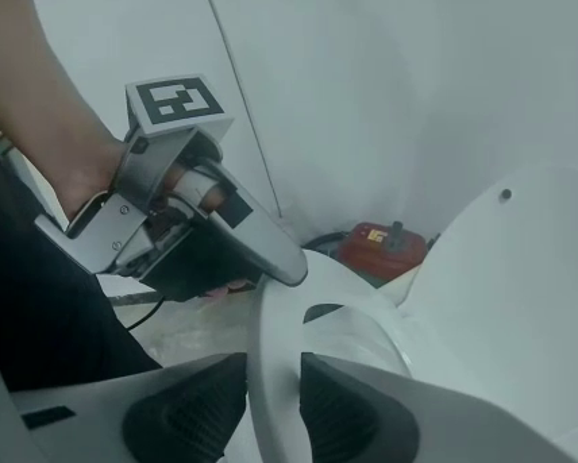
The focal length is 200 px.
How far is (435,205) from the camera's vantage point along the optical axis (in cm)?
72.6

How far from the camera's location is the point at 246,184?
714 millimetres

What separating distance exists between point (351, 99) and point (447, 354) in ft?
2.457

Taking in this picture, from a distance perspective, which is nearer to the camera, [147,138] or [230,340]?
[147,138]

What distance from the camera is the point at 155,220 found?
0.137 metres

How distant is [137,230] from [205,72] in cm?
61.7

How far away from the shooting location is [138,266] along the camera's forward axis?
0.442 feet

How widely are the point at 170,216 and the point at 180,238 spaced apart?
19mm

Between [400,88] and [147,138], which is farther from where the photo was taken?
[400,88]

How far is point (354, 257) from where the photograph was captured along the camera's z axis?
2.130 feet

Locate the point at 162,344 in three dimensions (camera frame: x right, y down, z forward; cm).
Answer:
(-56.7, 50.2, 73.0)

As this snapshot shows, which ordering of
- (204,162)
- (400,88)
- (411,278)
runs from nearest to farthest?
(204,162) → (411,278) → (400,88)

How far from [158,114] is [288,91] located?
59.2 cm

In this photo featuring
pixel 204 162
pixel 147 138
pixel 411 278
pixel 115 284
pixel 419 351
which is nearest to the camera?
pixel 147 138

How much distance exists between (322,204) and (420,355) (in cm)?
62.9

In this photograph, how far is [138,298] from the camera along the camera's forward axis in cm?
88.0

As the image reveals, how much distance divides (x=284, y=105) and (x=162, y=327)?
105.1 centimetres

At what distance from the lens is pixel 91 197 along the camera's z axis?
10.3cm

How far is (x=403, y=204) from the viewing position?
0.919 meters

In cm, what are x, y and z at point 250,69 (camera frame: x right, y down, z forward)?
(-10.4, -47.8, 51.6)

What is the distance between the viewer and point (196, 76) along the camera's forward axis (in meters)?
0.139

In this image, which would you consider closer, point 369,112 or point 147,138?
point 147,138

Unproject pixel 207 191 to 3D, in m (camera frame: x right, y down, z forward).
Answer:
(-0.051, -0.026, 0.122)
